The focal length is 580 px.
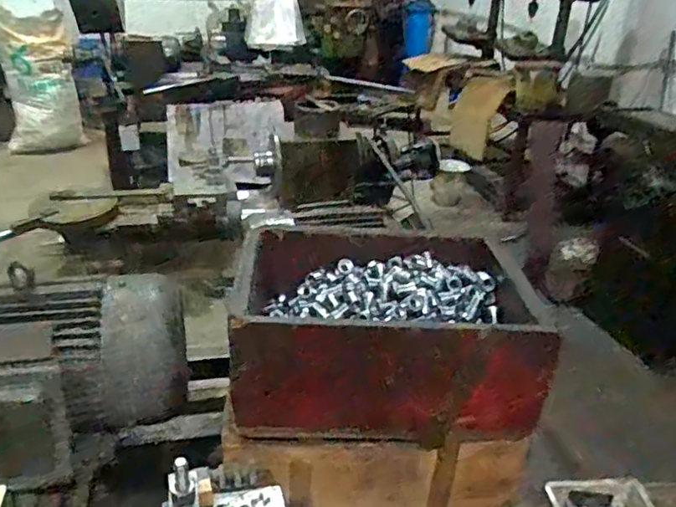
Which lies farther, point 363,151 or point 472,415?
point 363,151

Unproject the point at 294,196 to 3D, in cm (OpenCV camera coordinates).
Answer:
(-10.2, -13.6, 138.2)

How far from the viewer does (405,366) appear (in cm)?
62.9

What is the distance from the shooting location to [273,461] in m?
0.677

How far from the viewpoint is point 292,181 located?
1.379m

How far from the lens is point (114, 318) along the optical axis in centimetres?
67.9

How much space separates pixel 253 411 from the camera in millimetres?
651

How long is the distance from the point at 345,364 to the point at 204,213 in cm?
68.9

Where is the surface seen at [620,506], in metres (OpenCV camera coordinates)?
(0.375, 0.337, 0.797)

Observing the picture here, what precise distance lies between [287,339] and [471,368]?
0.199m

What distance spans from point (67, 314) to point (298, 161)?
0.775 meters

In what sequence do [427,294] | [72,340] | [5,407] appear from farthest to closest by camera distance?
[427,294]
[72,340]
[5,407]

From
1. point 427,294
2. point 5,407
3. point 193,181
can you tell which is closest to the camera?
point 5,407

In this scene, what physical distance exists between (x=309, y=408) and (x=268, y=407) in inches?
1.84

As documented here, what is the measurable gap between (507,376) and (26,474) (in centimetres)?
52.6

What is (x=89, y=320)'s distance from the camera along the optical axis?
673 mm

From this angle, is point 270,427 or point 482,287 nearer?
point 270,427

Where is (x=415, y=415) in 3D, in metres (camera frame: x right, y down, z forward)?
(0.086, 0.181, 0.659)

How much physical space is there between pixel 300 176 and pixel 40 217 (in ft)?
1.920

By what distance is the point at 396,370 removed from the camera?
0.630 m

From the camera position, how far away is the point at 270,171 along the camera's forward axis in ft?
4.521

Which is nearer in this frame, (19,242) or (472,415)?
(472,415)

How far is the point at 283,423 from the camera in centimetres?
66.1
